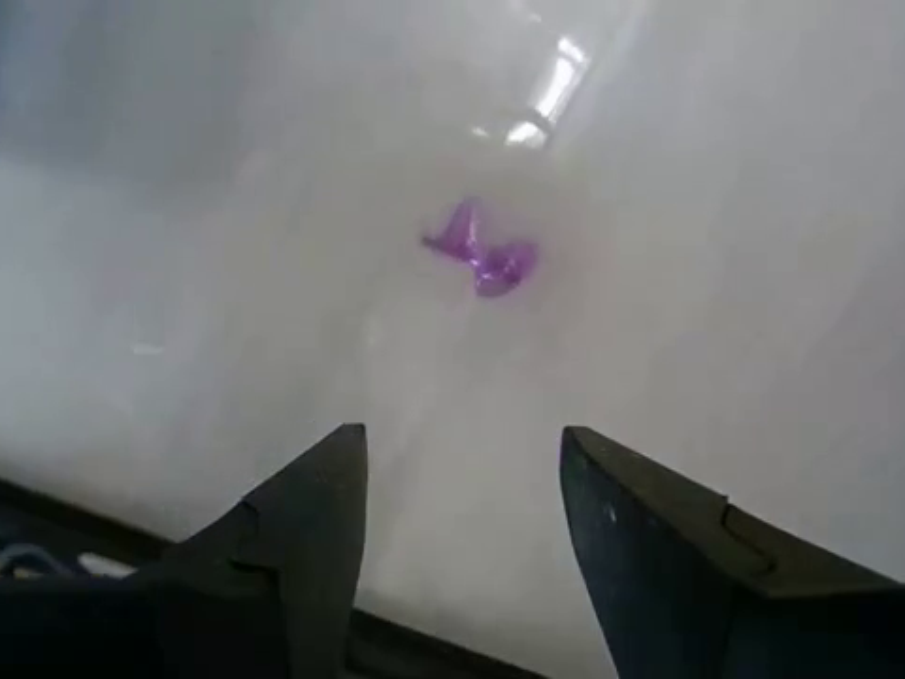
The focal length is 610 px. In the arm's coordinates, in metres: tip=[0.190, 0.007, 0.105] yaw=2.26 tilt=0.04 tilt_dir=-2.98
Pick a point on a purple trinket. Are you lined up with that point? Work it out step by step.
Purple trinket: at (481, 249)
Where the gripper would land: (434, 303)
Error right in the picture: about 0.016 m
Error up in the picture: about 0.019 m
Picture right, in the arm's axes = (cos(yaw), sin(yaw)) = (cos(2.26), sin(2.26)) = (-0.636, 0.772)
Picture up, in the arm's axes = (-sin(yaw), cos(yaw)) = (-0.772, -0.636)
Move = error right * picture right + error up * picture up = 0.016 * (-0.636, 0.772) + 0.019 * (-0.772, -0.636) = (-0.025, 0.000) m
Target = tip + move = (0.190, 0.007) + (-0.025, 0.000) = (0.165, 0.007) m
Distance to move = sqrt((-0.025)^2 + 0.000^2) = 0.025 m
Lined up (within 0.02 m)? 0.025 >= 0.02, so no
